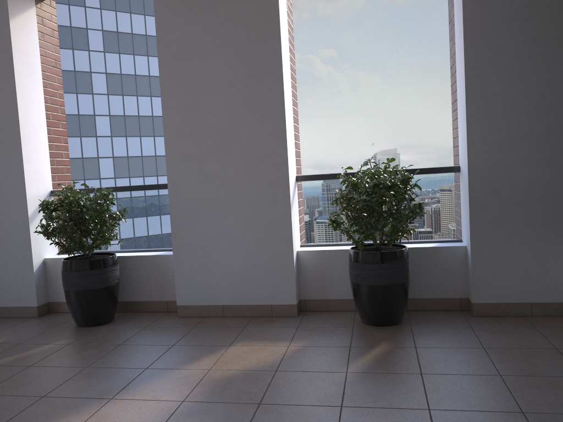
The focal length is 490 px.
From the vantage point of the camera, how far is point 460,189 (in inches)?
151

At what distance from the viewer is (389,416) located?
2.20 m

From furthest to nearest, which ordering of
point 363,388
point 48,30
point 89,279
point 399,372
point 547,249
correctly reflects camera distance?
point 48,30 → point 89,279 → point 547,249 → point 399,372 → point 363,388

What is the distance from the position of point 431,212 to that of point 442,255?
37cm

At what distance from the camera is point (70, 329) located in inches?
151

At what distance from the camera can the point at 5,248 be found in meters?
4.28

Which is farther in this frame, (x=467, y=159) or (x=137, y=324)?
(x=137, y=324)

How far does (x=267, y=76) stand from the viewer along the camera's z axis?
12.2ft

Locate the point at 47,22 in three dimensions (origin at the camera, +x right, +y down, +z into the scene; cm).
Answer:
(-220, -177, 457)

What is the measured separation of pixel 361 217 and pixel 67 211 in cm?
222

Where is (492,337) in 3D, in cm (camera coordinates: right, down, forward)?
(134, 81, 311)

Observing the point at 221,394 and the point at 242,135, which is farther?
the point at 242,135

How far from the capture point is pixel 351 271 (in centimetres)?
352

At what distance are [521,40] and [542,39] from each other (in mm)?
132

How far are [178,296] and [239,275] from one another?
1.82 feet

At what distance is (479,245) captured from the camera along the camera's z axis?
3.52 metres

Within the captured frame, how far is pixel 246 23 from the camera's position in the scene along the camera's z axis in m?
3.71

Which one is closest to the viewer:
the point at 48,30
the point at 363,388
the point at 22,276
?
the point at 363,388

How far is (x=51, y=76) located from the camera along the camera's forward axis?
4593mm

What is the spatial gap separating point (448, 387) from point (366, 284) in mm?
1054

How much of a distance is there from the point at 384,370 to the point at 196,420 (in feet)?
3.50

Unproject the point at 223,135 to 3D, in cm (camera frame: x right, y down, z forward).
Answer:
(-45, -59, 381)

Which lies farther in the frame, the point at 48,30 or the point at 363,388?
the point at 48,30
